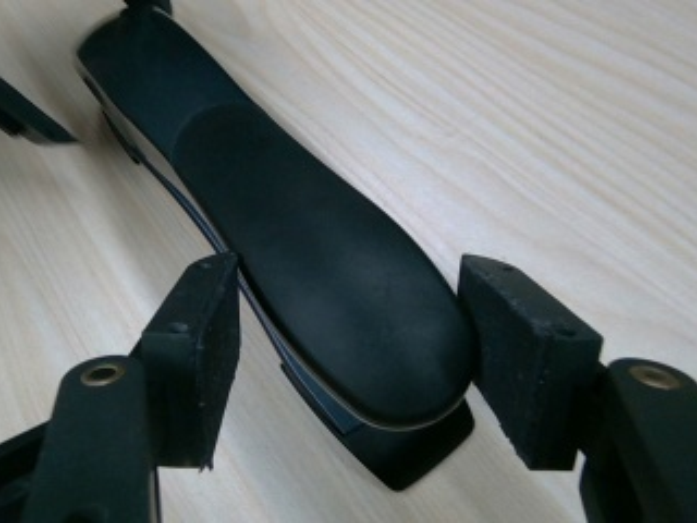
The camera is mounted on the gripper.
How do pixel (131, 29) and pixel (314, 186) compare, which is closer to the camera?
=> Pixel (314, 186)
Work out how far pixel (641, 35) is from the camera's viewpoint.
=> 24.0 cm
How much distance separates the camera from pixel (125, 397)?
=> 6.1 cm
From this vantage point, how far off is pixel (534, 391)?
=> 7.5 cm
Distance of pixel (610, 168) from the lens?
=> 21.4 cm
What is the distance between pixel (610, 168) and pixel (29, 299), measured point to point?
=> 26.9 cm
